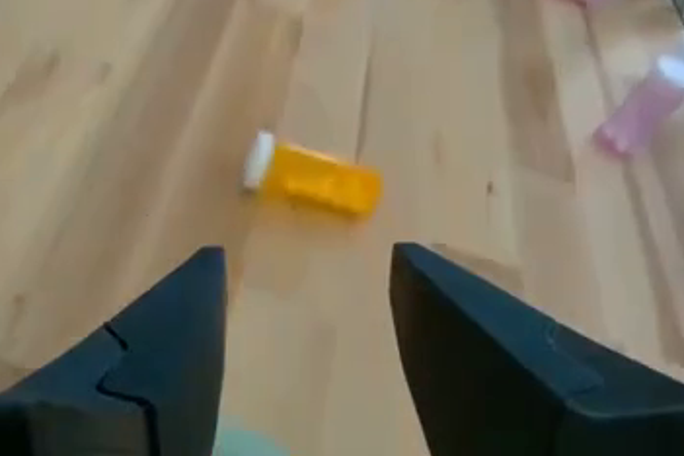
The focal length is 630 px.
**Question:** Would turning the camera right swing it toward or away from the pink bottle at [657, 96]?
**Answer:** Toward.

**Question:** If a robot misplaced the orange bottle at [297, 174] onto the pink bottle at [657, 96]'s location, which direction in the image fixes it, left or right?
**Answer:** Left.

